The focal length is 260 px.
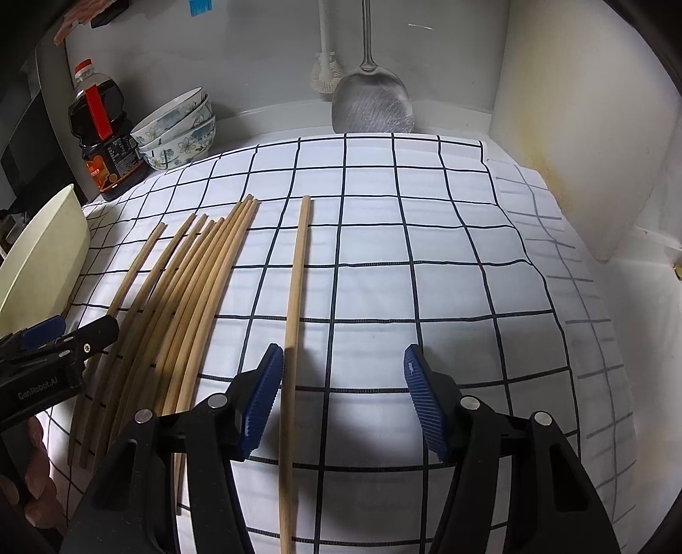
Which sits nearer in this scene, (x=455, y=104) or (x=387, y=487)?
(x=387, y=487)

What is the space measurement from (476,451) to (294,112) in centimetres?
41.1

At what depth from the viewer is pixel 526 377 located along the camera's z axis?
0.370 ft

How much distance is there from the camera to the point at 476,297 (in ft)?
0.472

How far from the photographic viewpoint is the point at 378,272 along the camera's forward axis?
6.36 inches

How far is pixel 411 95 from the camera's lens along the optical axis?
0.957 ft

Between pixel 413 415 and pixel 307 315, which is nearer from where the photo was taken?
pixel 413 415

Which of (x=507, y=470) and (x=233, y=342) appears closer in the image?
(x=507, y=470)

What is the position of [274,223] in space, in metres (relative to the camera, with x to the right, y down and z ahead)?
(-0.053, -0.053, 0.197)

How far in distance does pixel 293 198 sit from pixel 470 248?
0.149 m

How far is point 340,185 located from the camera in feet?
0.721

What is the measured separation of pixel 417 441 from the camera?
0.343ft

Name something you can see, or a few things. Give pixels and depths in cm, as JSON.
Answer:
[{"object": "lone stick", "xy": [294, 324], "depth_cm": 14.4}]

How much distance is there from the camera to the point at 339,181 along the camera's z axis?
0.222 m

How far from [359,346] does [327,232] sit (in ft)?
0.296

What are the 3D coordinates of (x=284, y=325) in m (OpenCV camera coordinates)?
(-0.032, 0.019, 0.145)

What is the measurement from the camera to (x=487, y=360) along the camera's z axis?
0.402ft

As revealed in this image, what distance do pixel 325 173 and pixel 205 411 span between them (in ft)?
0.714
